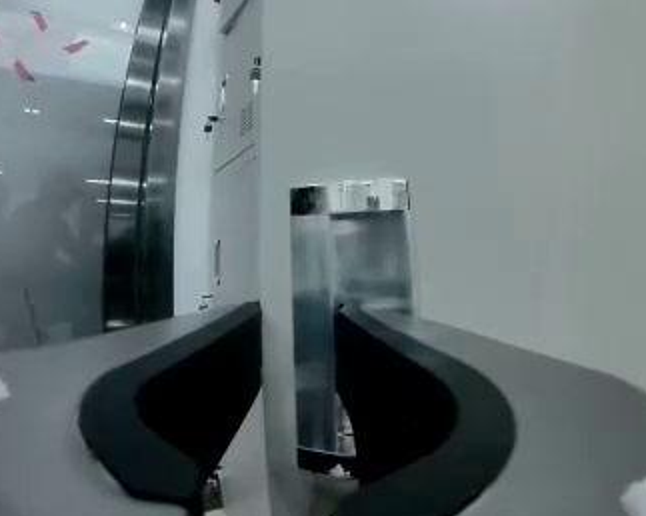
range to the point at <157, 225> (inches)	26.8
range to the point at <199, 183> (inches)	28.7
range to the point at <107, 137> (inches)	29.4
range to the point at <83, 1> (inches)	24.4
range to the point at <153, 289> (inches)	26.8
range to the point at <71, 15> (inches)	24.0
